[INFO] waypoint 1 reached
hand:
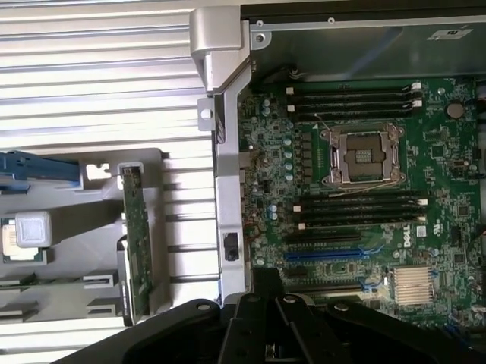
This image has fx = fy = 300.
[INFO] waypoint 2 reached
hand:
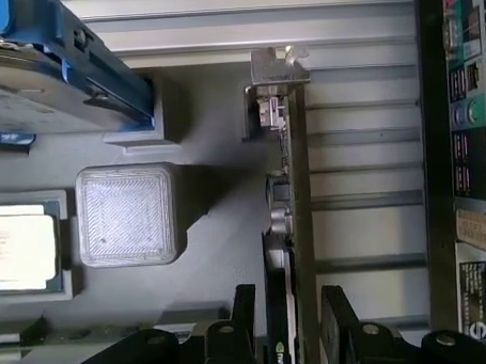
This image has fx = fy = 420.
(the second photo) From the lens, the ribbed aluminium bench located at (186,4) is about 25.9cm away.
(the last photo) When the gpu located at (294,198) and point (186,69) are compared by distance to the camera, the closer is the gpu located at (294,198).
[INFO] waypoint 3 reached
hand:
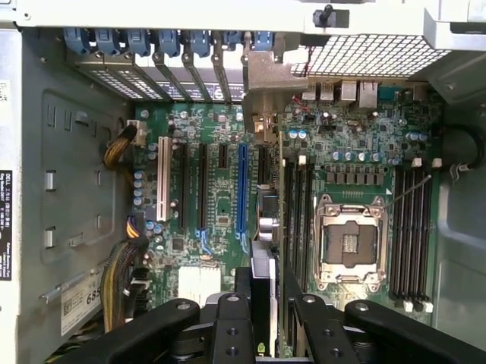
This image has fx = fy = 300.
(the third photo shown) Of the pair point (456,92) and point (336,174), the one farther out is point (336,174).
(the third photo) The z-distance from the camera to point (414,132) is 30.4cm.
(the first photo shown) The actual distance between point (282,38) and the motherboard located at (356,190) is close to 20.5cm.
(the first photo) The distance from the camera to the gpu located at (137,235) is 32.2cm.
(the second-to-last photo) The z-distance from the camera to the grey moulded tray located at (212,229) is 25.7cm.
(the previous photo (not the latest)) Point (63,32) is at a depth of 11.8cm.
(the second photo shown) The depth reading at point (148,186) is 11.9cm.
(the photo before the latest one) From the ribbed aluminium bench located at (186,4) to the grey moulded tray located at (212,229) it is 14.0cm.
